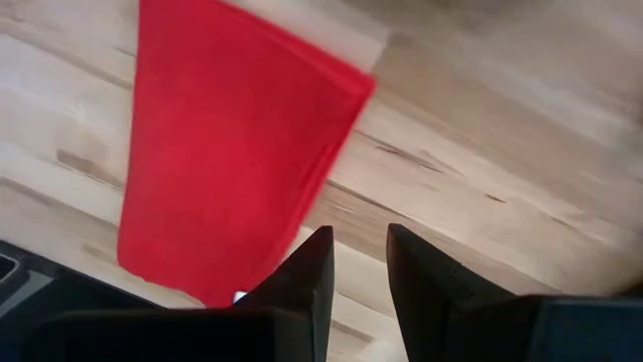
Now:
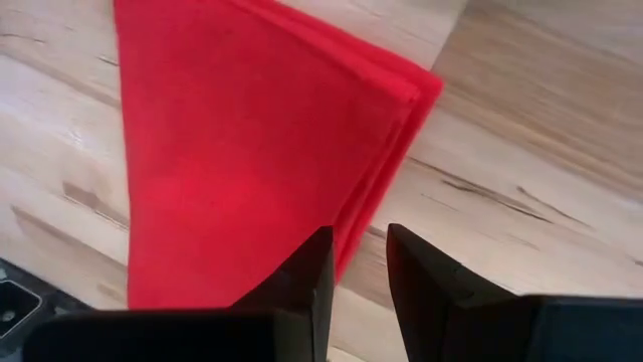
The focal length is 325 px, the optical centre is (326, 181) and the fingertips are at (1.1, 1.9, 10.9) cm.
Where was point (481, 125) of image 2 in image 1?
[399, 109]
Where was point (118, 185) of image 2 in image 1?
[117, 153]
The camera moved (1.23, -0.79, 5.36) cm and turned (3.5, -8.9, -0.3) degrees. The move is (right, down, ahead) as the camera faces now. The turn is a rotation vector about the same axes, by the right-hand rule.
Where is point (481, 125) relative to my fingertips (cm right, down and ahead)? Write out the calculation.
In image 1: (399, 109)
Lens distortion: small
Without the rotation = (399, 109) rotated by (-3.5, 8.9, 0.3) degrees = (454, 127)
Parallax in x = 454 - 481 = -27 px
Pixels from centre = 454 - 326 = 128 px
Depth = (focal length * move right - pixels from centre * move ahead) / parallax = (325 * 1.23 - 128 * 5.36) / (-27) = (399.75 - 686.08) / (-27) = -286.33 / (-27) = 10.6 cm
Right of the camera = (x - centre x) * depth / focal length = (481 - 326) * 10.6 / 325 = 5.1 cm
Down from the camera = (y - centre y) * depth / focal length = (125 - 181) * 10.6 / 325 = -1.8 cm
From the fingertips = (right, down, depth) - fingertips = (5.1, -1.8, 10.6) - (1.1, 1.9, 10.9) = (4.0, -3.7, -0.3) cm
Between the fingers? no
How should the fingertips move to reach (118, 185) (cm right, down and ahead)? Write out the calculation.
In image 1: (117, 153)
Lens distortion: small
Without the rotation = (117, 153) rotated by (-3.5, 8.9, 0.3) degrees = (183, 174)
Parallax in x = 183 - 118 = 65 px
Pixels from centre = 183 - 326 = -143 px
Depth = (focal length * move right - pixels from centre * move ahead) / parallax = (325 * 1.23 - (-143) * 5.36) / 65 = (399.75 - (-766.48)) / 65 = 1166.23 / 65 = 17.9 cm
Right of the camera ≈ -11.6 cm
Down from the camera ≈ 0.2 cm
From the fingertips = (right, down, depth) - fingertips = (-11.6, 0.2, 17.9) - (1.1, 1.9, 10.9) = (-12.7, -1.7, 7.0) cm
Between the fingers? no
